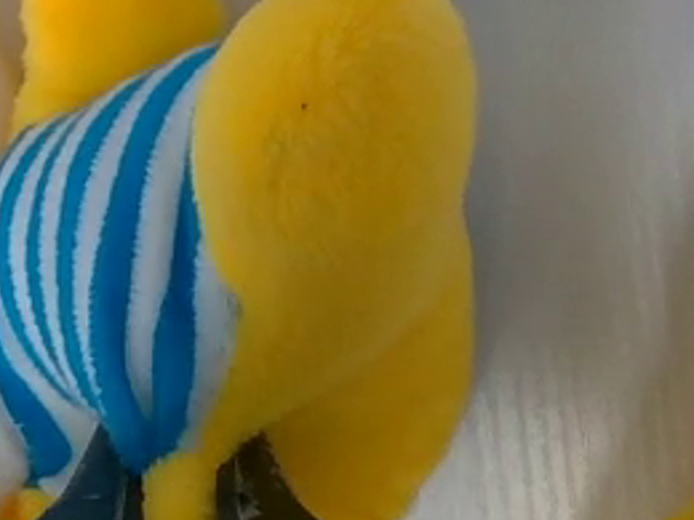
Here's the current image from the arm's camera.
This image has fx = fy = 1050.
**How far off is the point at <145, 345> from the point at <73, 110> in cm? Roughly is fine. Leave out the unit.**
5

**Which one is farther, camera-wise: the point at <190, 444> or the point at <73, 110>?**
point at <73, 110>

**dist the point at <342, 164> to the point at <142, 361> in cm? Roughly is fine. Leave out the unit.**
3

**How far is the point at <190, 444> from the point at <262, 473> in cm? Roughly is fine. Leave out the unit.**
1

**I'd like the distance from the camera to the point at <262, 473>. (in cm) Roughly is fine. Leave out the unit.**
12

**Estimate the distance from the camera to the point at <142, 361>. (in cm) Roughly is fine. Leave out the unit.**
11

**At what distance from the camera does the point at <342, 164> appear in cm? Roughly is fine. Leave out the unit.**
11

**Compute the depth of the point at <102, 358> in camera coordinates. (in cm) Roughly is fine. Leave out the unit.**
12

